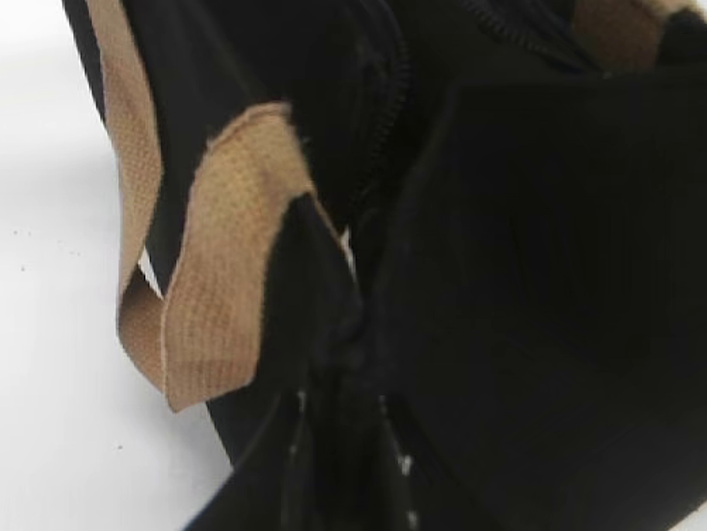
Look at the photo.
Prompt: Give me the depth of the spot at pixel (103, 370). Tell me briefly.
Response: 30.6 centimeters or so.

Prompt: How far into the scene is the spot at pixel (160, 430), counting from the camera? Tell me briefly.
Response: About 28.3 centimeters.

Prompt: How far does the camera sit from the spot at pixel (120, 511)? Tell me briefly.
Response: Roughly 26.5 centimeters from the viewpoint.

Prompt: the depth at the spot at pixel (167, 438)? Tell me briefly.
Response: Approximately 28.1 centimeters.

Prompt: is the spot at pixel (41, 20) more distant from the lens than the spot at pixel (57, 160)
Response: Yes

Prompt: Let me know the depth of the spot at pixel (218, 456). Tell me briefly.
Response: Somewhere near 27.1 centimeters.

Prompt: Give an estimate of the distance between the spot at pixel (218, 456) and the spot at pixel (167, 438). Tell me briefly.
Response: Just about 2.5 centimeters.

